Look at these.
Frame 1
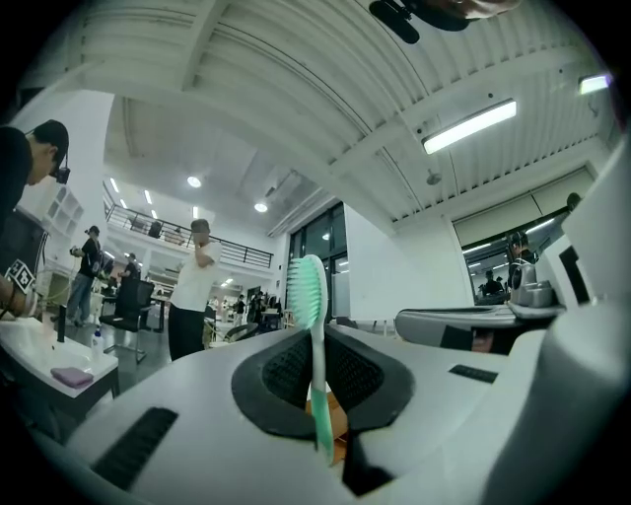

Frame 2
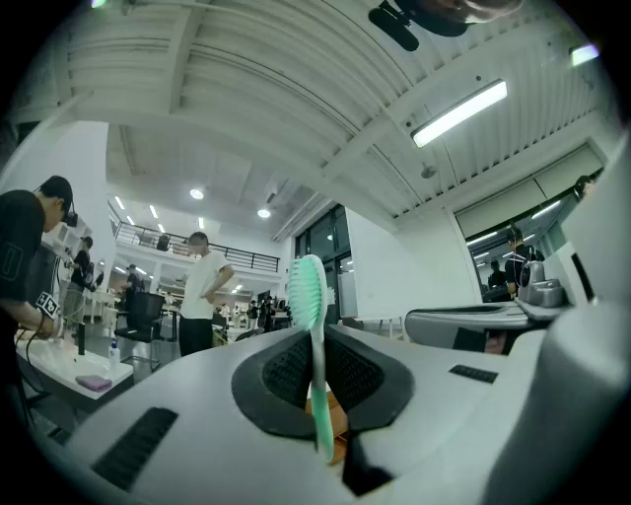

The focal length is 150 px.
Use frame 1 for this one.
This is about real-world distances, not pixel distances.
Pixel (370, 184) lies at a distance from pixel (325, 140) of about 0.93 m.
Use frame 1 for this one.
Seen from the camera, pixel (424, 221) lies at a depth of 2.44 m.
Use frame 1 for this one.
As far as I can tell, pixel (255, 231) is 6.55 m from the camera.
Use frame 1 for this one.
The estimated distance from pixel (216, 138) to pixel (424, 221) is 5.88 m.
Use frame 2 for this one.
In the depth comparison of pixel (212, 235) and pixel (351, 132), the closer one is pixel (351, 132).
